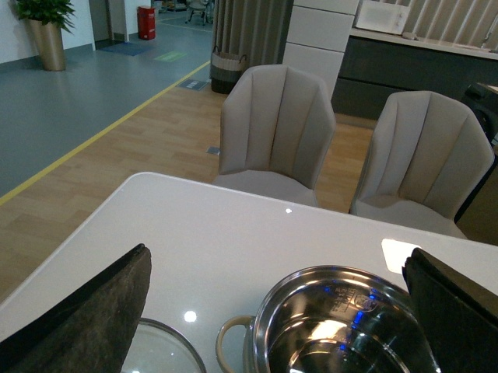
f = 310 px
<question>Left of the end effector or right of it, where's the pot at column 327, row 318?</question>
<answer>right</answer>
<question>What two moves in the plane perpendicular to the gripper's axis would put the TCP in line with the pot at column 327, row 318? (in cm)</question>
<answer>9.7 centimetres to the right; 28.2 centimetres down</answer>
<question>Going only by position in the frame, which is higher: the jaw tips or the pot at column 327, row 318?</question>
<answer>the jaw tips</answer>
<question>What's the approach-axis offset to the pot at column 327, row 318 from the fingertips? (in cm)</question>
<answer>around 19.3 centimetres</answer>
